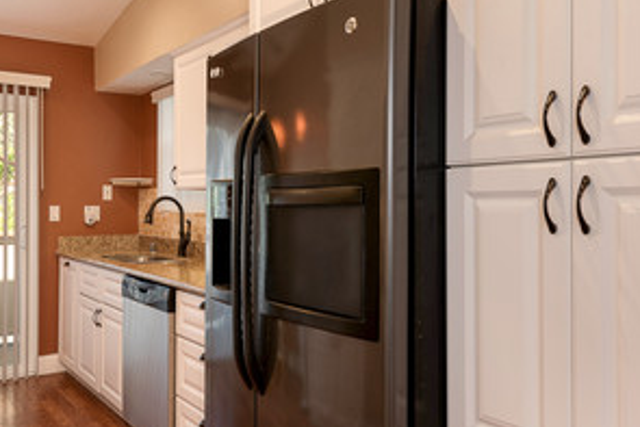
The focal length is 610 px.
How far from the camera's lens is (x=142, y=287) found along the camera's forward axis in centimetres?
315

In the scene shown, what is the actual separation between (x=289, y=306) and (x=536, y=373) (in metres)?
0.66

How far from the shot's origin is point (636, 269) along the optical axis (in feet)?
3.86

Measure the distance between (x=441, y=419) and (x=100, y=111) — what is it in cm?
404

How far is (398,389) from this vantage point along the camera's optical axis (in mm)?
1427

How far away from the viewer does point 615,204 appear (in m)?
1.22

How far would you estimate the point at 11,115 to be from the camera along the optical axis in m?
4.25

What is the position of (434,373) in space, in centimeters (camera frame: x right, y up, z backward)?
(27, -39, -151)

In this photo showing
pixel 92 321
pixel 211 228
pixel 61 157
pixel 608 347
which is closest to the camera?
pixel 608 347

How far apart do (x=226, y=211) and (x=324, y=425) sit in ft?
2.98

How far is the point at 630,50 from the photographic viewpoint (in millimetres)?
1199

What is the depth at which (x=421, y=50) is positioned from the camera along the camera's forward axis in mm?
1496

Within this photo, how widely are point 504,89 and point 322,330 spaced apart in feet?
2.37

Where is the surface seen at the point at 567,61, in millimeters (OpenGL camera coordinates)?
(478, 297, -1297)

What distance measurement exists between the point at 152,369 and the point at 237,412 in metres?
1.25

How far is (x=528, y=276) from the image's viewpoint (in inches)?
53.1

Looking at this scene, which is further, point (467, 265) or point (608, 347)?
point (467, 265)

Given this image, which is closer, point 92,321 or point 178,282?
point 178,282

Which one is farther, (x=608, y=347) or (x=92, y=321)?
(x=92, y=321)

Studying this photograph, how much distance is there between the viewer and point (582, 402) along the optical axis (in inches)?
49.3

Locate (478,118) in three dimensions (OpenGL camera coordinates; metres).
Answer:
(0.35, 0.21, -1.45)

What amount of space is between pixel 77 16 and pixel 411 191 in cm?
360

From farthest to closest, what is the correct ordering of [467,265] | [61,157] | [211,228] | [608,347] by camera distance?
[61,157] > [211,228] > [467,265] > [608,347]
